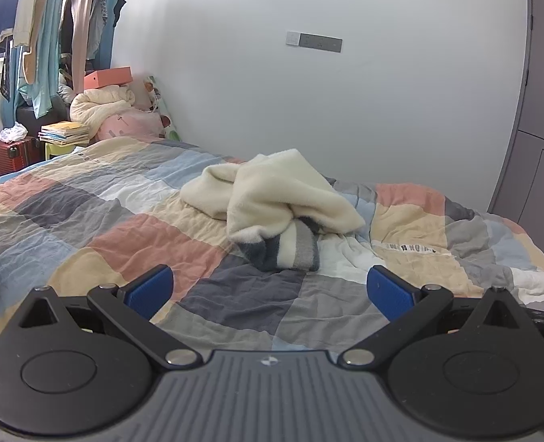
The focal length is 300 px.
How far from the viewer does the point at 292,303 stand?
0.45 meters

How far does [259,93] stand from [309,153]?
0.52m

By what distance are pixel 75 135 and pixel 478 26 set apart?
2.62 metres

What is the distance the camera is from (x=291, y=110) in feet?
6.07

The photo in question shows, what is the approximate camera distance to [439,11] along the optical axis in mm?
1345

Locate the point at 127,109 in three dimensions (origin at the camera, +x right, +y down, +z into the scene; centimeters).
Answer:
(-94.8, -71.0, 172.1)

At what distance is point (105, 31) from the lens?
152.4cm

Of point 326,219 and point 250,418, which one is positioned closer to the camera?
point 250,418

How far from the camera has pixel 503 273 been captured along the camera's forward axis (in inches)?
21.68

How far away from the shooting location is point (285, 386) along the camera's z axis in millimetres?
54

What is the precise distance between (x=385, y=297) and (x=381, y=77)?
1865mm

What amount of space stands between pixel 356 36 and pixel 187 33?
116.3 centimetres

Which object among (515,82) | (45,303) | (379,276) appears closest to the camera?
(45,303)

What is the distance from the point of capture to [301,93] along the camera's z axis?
5.871ft

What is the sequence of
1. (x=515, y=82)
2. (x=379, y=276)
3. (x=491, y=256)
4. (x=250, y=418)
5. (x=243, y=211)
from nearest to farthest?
1. (x=250, y=418)
2. (x=379, y=276)
3. (x=243, y=211)
4. (x=491, y=256)
5. (x=515, y=82)

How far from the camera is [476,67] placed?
1.43 metres

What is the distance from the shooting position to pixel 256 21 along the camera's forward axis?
1651 millimetres

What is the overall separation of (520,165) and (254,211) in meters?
1.89

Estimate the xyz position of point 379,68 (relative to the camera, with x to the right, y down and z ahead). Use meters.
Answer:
(0.665, -0.929, 1.604)

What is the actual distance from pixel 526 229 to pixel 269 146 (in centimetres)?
173.4

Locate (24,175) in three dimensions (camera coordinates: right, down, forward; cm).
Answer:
(-75.9, -12.2, 68.7)

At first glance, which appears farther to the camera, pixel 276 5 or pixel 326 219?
pixel 276 5

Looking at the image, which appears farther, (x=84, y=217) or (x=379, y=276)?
(x=84, y=217)
